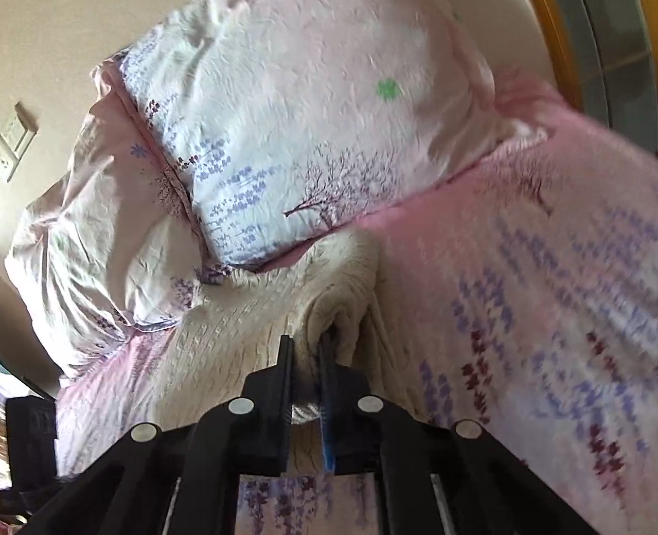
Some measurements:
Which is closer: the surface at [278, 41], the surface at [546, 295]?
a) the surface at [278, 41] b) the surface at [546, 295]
b) the surface at [546, 295]

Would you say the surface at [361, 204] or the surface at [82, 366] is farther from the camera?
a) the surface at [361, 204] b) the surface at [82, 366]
b) the surface at [82, 366]

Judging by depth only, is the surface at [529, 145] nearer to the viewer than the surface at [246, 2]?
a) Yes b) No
b) No

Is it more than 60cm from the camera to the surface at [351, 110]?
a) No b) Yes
a) No

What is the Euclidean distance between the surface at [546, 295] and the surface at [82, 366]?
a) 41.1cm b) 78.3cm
b) 78.3cm

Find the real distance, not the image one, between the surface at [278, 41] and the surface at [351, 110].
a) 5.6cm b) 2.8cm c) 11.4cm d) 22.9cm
c) 11.4cm

